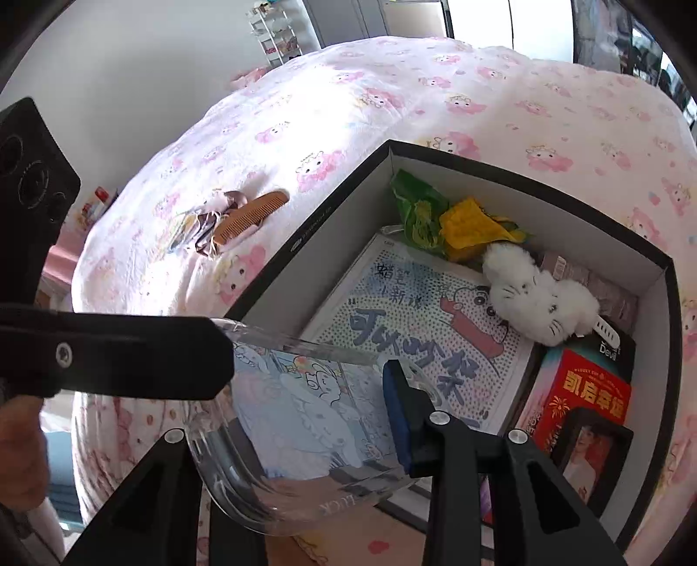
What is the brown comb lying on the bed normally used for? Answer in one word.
Grooming

I want to know how far the spot at (418, 322) is from the white plush cat at (536, 301). Give it in mm.
Roughly 89 mm.

Work out how far the dark open box at (304, 244) is from the camera's viewpoint. Give it in mm.
Roughly 200 mm.

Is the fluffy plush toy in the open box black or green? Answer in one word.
White

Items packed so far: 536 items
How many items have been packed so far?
So far, 536 items have been packed.

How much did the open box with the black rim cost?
I can't tell its price from the photo.

